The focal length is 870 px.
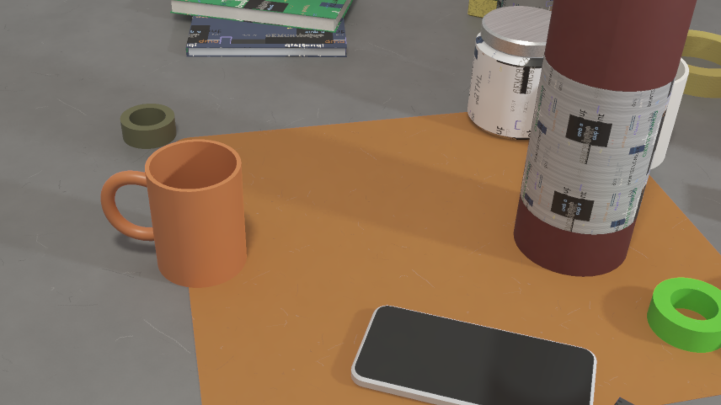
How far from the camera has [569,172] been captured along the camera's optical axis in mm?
594

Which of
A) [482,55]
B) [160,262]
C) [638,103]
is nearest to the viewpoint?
[638,103]

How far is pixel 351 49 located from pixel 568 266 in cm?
40.2

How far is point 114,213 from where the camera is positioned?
2.034 ft

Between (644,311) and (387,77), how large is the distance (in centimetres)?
38.5

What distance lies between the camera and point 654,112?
0.57 metres

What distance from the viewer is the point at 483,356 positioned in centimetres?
56.0

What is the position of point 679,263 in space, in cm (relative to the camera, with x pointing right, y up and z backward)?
(24.2, -4.6, -65.8)

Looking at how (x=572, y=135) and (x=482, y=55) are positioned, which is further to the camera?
(x=482, y=55)

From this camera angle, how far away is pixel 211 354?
565 millimetres

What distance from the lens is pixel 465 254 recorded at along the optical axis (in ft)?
2.16

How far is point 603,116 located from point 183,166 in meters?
0.29

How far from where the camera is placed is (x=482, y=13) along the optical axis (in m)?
1.01

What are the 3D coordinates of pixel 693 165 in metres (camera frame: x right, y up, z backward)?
(0.297, 0.033, -0.770)

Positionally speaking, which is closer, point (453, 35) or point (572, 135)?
point (572, 135)

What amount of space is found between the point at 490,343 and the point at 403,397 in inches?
2.84

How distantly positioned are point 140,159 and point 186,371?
256mm

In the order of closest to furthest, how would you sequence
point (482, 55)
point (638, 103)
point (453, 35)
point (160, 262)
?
point (638, 103) → point (160, 262) → point (482, 55) → point (453, 35)

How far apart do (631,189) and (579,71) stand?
3.95 inches

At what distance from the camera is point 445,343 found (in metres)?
0.57

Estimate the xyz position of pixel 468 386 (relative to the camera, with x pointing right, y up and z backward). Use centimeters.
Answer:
(6.7, -11.4, -53.9)

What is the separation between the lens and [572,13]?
54.1 cm
